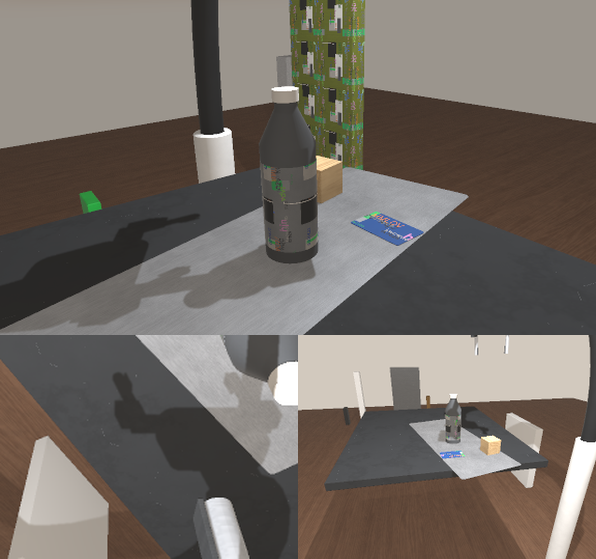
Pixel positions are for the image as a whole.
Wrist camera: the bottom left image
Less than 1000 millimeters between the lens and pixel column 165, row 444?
Yes.
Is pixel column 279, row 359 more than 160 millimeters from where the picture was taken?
Yes.
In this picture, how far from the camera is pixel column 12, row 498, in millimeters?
2019
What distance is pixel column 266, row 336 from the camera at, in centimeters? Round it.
30
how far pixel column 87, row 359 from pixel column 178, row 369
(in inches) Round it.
5
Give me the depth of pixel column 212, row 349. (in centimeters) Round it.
49
